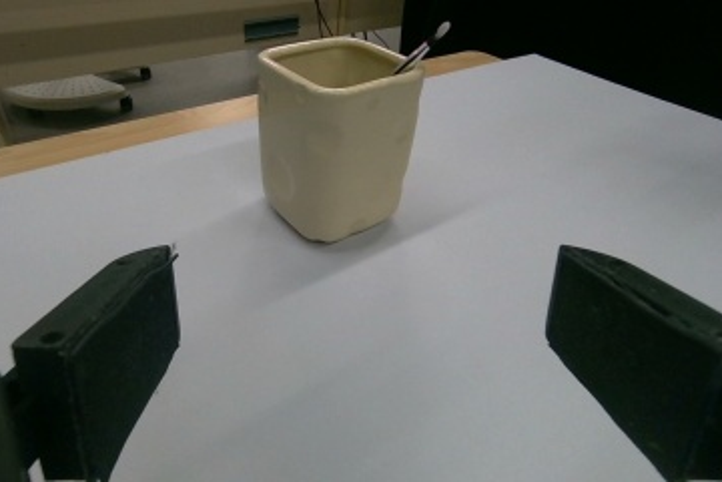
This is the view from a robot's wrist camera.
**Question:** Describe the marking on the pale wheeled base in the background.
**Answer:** Small dots or holes

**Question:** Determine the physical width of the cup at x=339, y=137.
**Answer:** about 9.4 cm

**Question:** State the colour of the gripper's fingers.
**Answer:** The gripper's fingers are black.

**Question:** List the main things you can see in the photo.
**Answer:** A square-sided container with a thin stick-like item in it stands on a table, with two gripper fingers in front and a wheeled base on the floor behind.

